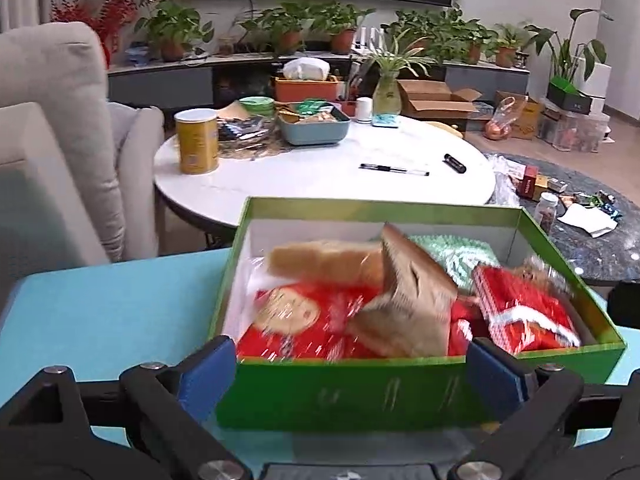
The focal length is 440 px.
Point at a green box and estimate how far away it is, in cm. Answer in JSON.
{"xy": [408, 400], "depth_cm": 25.6}
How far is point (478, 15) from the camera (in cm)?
254.6
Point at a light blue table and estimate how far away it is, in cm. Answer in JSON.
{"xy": [113, 306], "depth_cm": 35.4}
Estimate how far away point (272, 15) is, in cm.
211.2
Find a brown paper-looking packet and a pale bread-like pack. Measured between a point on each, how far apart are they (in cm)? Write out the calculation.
Brown paper-looking packet: at (408, 306), depth ~ 25.0 cm
Pale bread-like pack: at (320, 259), depth ~ 32.6 cm
Difference across the image ~ 6.0 cm
Depth difference = 32.6 - 25.0 = 7.6 cm
Total distance = sqrt(difference across the image**2 + depth difference**2) = sqrt(6.0**2 + 7.6**2) = 9.7 cm
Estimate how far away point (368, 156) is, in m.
0.966
